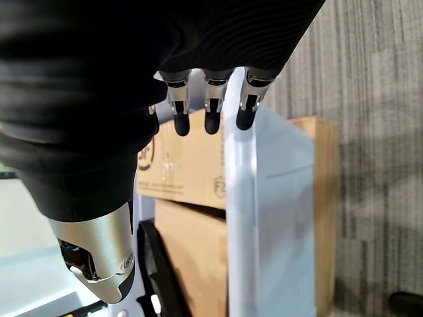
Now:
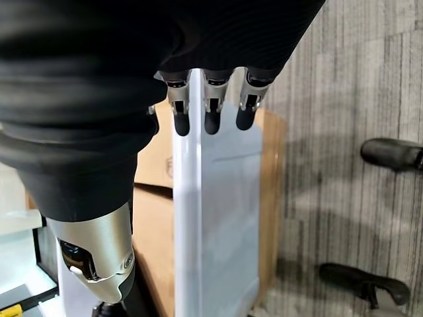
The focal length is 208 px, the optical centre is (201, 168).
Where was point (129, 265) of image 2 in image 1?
on the gripper
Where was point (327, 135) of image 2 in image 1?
[392, 142]
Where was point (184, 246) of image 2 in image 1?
[244, 279]
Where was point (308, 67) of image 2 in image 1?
[362, 68]
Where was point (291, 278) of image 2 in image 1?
[353, 307]
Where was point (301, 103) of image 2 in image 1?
[356, 107]
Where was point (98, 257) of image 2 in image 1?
on the gripper
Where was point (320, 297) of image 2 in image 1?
out of view
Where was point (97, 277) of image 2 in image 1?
on the gripper
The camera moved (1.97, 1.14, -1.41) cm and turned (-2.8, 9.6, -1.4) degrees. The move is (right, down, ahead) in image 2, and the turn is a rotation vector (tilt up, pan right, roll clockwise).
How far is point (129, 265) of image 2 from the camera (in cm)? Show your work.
In image 1: it moves with the camera, so can't triangulate
Depth ~ 8.7 cm
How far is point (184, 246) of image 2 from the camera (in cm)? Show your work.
In image 1: (244, 279)
Lens distortion: small
Corrected for the turn = (244, 279) rotated by (2.8, -9.6, 1.4) degrees = (205, 265)
Shift in x = 205 - 184 = 21 px
Pixels from centre = 205 - 201 = 4 px
Depth = (focal length * move right - pixels from centre * move ahead) / shift = (208 * 1.97 - 4 * (-1.41)) / 21 = (409.76 - (-5.64)) / 21 = 415.4 / 21 = 19.8 cm
